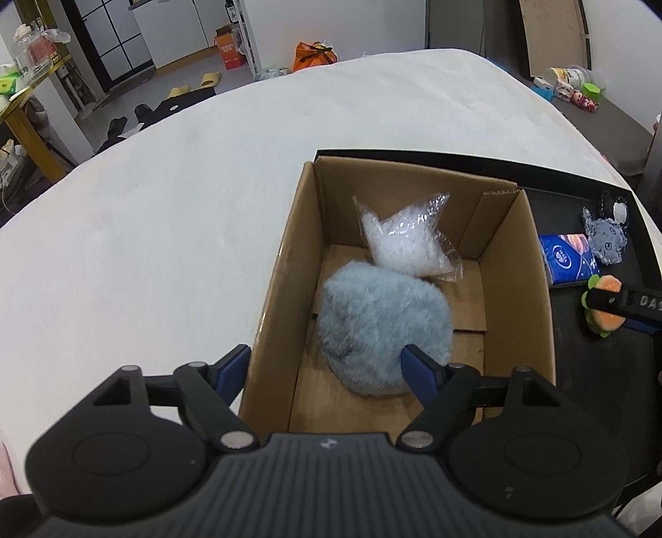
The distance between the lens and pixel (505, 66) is 50.1 centimeters.
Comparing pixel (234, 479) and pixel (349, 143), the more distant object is pixel (349, 143).
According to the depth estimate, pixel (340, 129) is 35.8 centimeters from the camera.
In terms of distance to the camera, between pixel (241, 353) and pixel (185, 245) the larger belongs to pixel (185, 245).
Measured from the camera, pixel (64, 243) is 33.9 centimeters away.
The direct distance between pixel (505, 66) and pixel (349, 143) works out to 53.0 centimeters.
